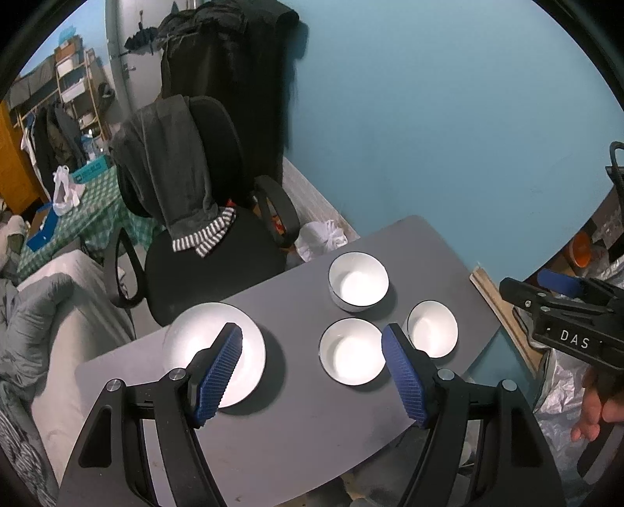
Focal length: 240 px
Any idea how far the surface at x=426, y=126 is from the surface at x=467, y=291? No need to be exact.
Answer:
38 centimeters.
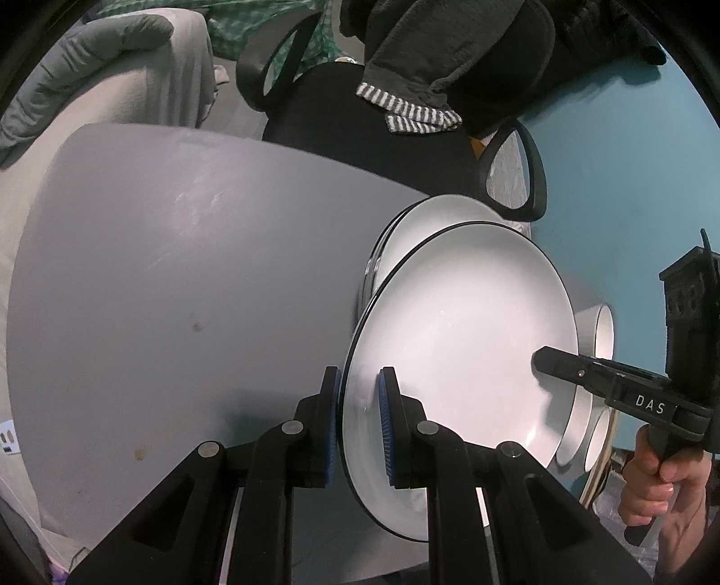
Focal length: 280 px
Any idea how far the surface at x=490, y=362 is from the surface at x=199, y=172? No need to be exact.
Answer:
21 centimeters.
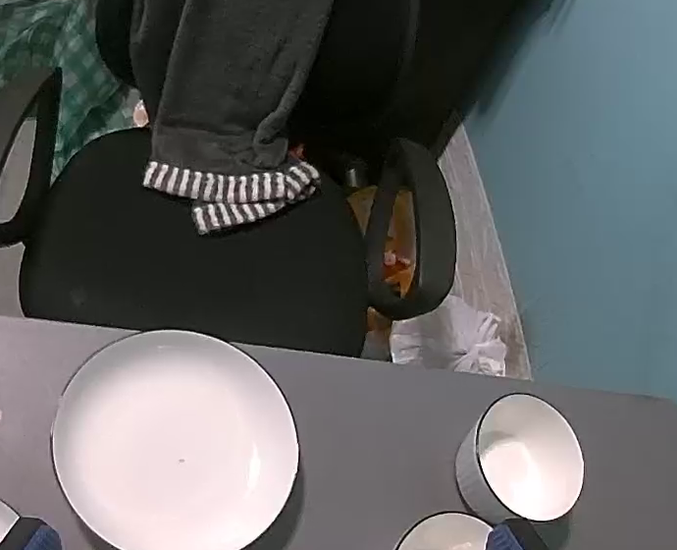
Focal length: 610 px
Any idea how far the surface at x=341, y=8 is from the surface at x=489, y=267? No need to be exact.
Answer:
53 centimeters.
